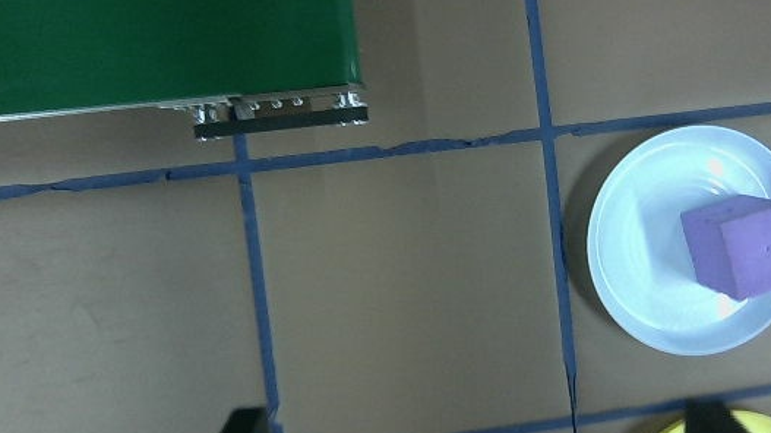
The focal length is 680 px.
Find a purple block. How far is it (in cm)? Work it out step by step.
Location: (745, 240)
Opposite edges: (729, 197), (761, 293)
Size in the image = √((761 - 729)² + (293 - 197)²) = 101 px
Real size ≈ 8.1 cm
Depth = focal length × real size / size in the image = 680 × 8.1 / 101 = 54.5 cm
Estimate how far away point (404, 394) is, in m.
0.547
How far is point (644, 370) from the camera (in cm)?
56.4
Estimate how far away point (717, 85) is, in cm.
55.3
